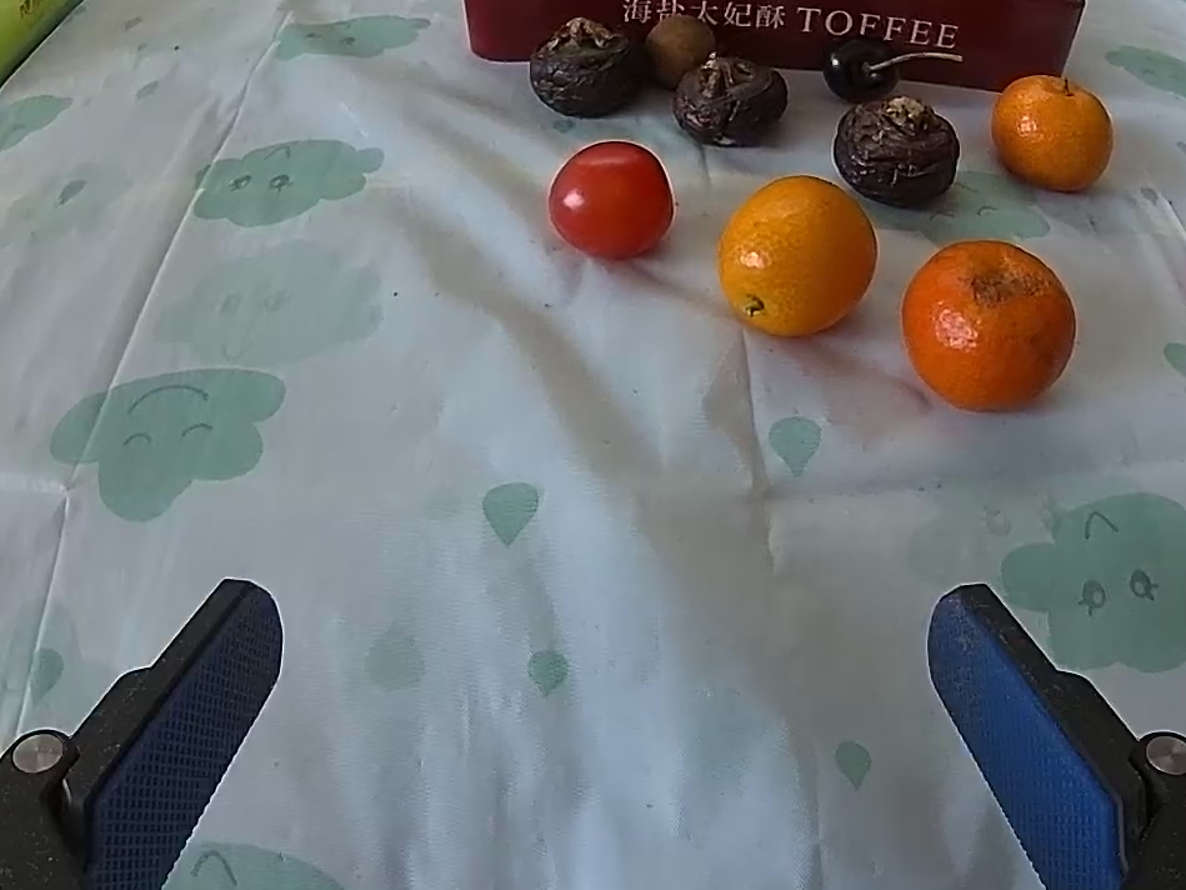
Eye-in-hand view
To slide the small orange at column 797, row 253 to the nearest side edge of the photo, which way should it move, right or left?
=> right
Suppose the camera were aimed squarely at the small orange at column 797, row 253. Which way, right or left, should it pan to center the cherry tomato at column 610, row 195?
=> left
